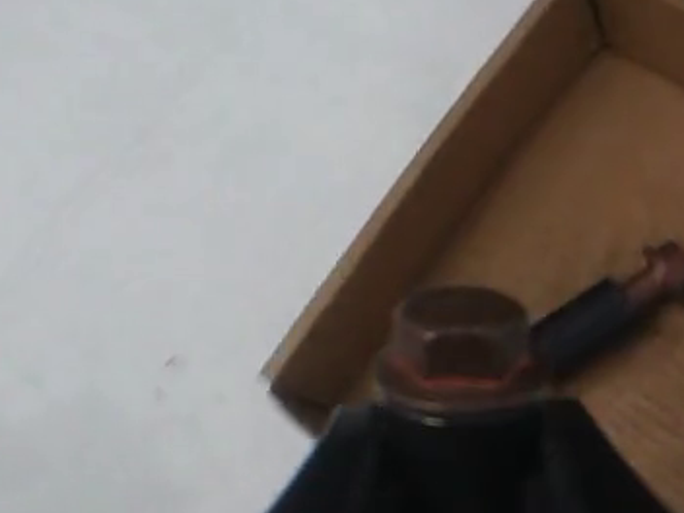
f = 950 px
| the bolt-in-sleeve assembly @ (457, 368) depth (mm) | 106 |
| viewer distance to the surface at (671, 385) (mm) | 275 |
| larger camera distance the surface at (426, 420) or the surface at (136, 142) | surface at (136, 142) |
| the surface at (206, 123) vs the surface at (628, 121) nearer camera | surface at (628, 121) |
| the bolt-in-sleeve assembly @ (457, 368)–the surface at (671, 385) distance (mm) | 191 |
